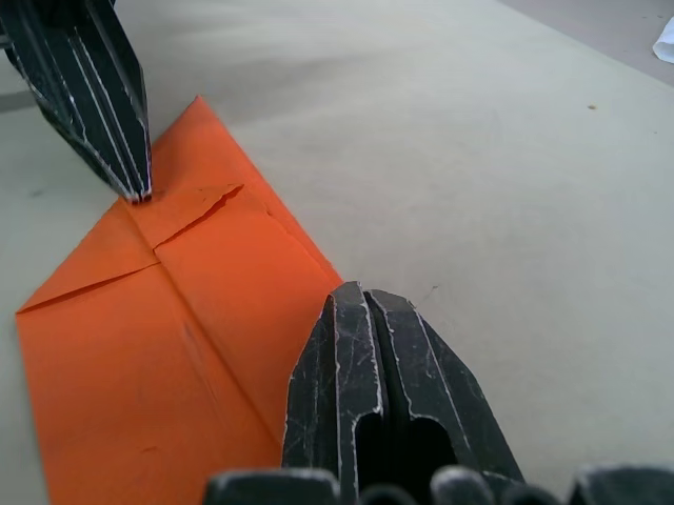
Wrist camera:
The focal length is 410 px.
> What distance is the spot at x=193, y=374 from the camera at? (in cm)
Depth: 9.4 cm.
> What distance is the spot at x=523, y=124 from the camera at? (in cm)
Depth: 16.0 cm.
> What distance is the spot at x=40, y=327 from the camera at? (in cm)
Depth: 9.9 cm.
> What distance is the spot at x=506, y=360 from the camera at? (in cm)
Depth: 10.0 cm.
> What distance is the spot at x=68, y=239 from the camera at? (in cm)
Depth: 11.9 cm.
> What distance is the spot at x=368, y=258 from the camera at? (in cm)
Depth: 11.8 cm.
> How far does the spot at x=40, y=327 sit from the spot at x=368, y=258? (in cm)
Somewhere around 8.4 cm.
